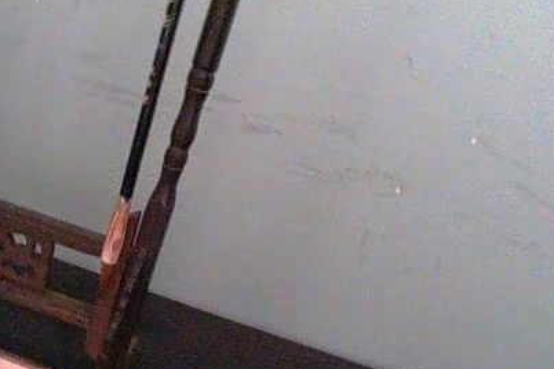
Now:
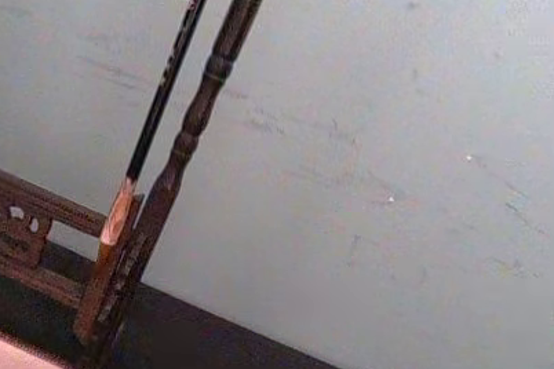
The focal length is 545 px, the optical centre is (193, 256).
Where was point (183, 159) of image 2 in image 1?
[175, 172]
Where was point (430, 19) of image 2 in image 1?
[419, 6]
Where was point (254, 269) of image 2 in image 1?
[265, 271]
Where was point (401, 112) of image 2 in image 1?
[399, 101]
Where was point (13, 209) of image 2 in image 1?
[16, 237]
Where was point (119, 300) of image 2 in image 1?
[126, 317]
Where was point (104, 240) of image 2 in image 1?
[104, 259]
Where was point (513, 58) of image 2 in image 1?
[508, 36]
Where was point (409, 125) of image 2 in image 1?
[408, 114]
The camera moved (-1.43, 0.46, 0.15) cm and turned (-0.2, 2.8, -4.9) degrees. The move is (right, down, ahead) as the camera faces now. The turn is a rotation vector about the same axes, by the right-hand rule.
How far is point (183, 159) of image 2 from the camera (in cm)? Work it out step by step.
In image 1: (175, 172)
Lens distortion: small
Without the rotation = (175, 172) rotated by (0.2, -2.8, 4.9) degrees = (156, 167)
Shift in x = 156 − 183 = -27 px
Pixels from centre = 156 − 193 = -37 px
Depth = (focal length × move right − pixels from centre × move ahead) / shift = (545 × (-1.43) − (-37) × 0.15) / (-27) = (-779.35 − (-5.55)) / (-27) = -773.8 / (-27) = 28.7 cm
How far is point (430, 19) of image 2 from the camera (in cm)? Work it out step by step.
In image 1: (419, 6)
Lens distortion: small
Without the rotation = (419, 6) rotated by (0.2, -2.8, 4.9) degrees = (409, 27)
Shift in x = 409 − 430 = -21 px
Pixels from centre = 409 − 193 = 216 px
Depth = (focal length × move right − pixels from centre × move ahead) / shift = (545 × (-1.43) − 216 × 0.15) / (-21) = (-779.35 − 32.4) / (-21) = -811.75 / (-21) = 38.7 cm
